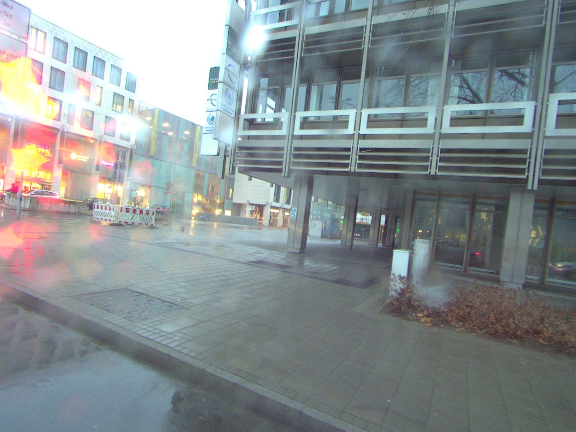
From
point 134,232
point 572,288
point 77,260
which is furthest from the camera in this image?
point 134,232

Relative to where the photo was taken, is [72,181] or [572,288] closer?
[572,288]

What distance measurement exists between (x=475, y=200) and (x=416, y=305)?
8.88 meters

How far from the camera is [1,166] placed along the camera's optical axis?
4607 centimetres

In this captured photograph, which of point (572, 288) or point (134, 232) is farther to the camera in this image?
point (134, 232)

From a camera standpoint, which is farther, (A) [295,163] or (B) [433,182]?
(A) [295,163]

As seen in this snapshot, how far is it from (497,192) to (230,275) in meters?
11.2

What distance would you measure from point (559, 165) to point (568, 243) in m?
21.1

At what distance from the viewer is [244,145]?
46.4 feet

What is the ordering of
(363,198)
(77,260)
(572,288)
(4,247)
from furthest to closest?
(363,198) → (572,288) → (4,247) → (77,260)

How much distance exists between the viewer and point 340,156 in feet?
44.4

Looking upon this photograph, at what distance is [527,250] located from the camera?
11.2 metres

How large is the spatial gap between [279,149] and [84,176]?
1806 inches

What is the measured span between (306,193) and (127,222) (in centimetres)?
1091

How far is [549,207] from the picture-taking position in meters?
14.9

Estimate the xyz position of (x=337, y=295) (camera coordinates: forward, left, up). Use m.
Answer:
(7.28, -1.01, -1.56)

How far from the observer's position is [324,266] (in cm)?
1175

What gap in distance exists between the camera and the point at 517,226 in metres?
11.4

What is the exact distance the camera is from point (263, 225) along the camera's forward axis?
75386mm

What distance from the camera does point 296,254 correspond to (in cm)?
1431

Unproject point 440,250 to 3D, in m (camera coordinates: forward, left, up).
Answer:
(14.87, -6.23, -1.35)

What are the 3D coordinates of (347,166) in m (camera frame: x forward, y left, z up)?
(13.37, -2.20, 1.77)

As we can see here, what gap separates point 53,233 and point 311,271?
29.8 ft
